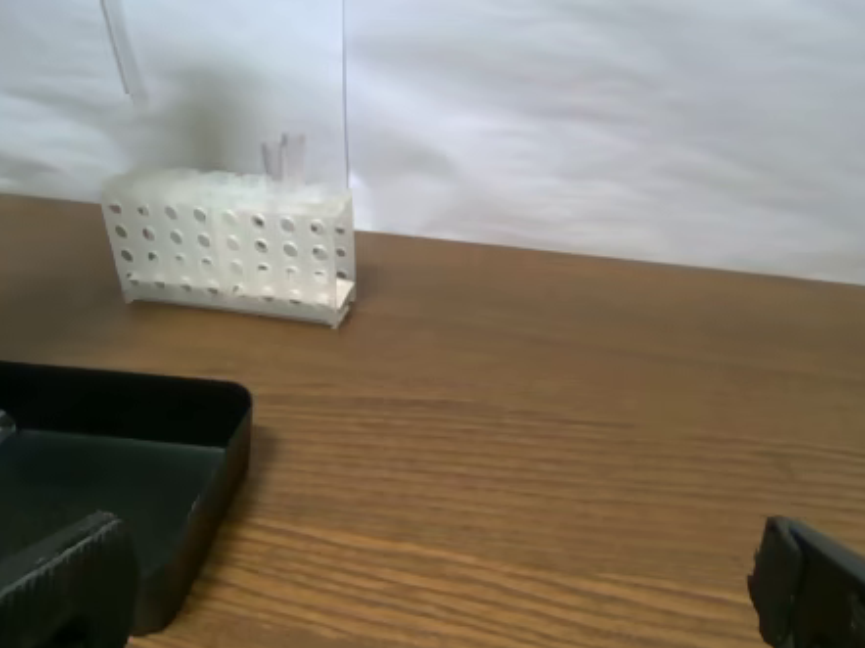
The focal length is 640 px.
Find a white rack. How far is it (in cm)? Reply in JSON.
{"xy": [235, 243], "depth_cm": 47.4}
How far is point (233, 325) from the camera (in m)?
0.491
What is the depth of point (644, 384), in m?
0.450
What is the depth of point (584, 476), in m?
0.368
